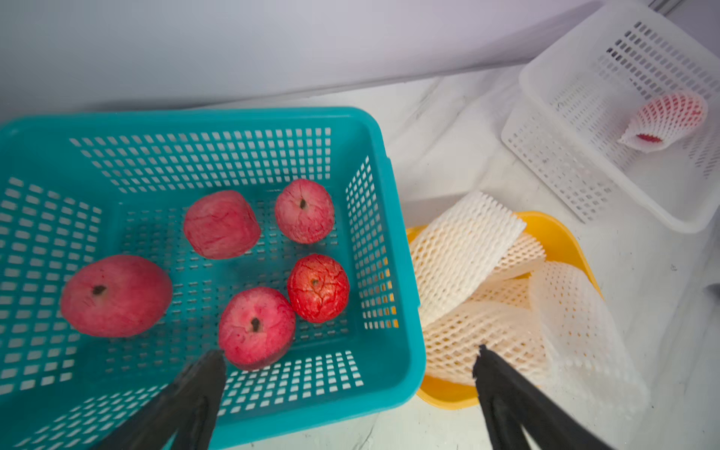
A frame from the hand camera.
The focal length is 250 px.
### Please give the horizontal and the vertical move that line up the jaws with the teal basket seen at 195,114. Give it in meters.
0.155 meters to the left, then 0.064 meters up

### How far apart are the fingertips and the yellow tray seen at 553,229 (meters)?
0.329 meters

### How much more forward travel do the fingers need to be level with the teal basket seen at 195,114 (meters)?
0.203 meters

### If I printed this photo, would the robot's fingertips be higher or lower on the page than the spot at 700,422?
higher

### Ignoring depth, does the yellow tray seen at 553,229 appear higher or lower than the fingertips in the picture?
higher

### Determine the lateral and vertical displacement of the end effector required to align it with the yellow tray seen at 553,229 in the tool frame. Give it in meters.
0.245 meters to the right, then 0.060 meters down

